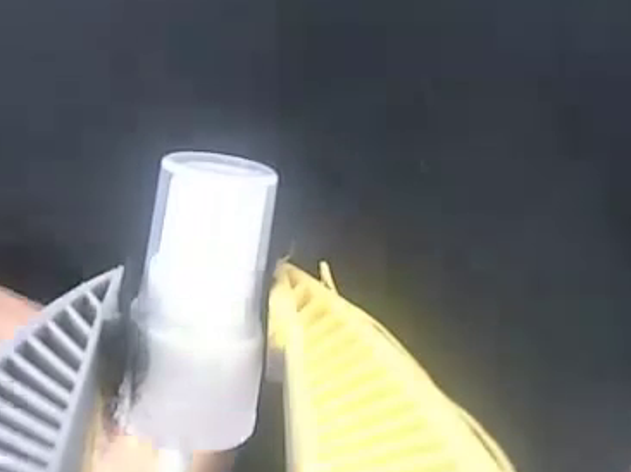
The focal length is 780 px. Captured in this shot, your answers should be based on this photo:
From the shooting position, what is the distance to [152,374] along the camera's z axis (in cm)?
12.7

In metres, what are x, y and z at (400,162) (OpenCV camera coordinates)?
(0.039, -0.034, 0.369)

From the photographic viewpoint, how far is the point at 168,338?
126mm

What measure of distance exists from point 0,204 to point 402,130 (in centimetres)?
20.3

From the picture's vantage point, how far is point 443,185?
1.188ft

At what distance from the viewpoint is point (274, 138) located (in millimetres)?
379

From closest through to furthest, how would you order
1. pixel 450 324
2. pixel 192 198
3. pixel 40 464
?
pixel 40 464 < pixel 192 198 < pixel 450 324

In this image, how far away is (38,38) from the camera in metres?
0.420

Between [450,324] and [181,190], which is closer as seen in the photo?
[181,190]

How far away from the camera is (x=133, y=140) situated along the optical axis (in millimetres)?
387

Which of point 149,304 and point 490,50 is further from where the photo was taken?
point 490,50

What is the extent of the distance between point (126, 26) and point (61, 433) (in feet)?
1.167

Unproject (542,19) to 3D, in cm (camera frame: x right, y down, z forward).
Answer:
(10.9, -10.5, 38.9)

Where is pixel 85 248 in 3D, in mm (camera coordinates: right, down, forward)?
(-110, 7, 368)

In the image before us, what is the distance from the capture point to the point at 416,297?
1.129ft

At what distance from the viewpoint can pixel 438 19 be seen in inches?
15.57

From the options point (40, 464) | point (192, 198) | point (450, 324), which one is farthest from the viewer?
point (450, 324)

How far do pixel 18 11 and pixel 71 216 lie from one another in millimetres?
141

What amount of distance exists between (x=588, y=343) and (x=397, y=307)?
0.075 metres

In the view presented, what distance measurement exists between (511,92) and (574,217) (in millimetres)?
67

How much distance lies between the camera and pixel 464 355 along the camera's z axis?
333mm

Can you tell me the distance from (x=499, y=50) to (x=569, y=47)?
0.104 ft

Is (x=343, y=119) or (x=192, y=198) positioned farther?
(x=343, y=119)
